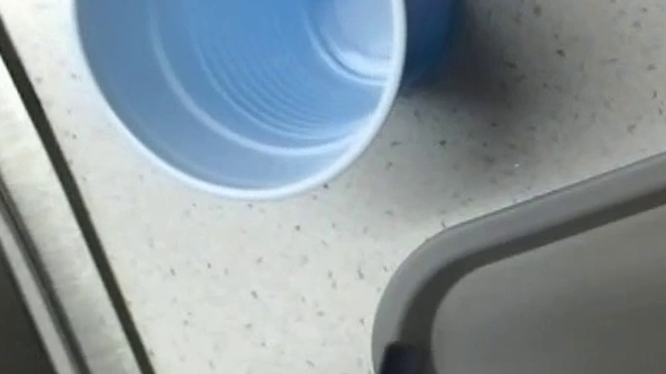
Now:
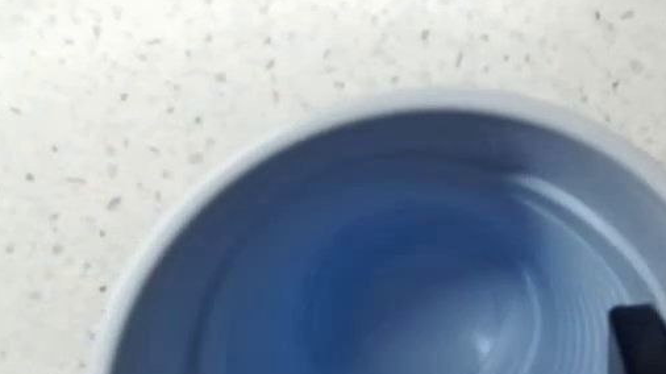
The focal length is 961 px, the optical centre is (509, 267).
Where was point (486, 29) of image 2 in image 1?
out of view
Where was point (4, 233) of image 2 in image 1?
hidden
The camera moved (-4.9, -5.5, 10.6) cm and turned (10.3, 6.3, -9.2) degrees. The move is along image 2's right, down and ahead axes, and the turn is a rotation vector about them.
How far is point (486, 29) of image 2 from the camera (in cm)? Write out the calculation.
In image 1: out of view, so can't triangulate
Estimated depth: about 24.3 cm
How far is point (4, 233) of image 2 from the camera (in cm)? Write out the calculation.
In image 1: hidden, so can't triangulate
Estimated depth: about 26.0 cm
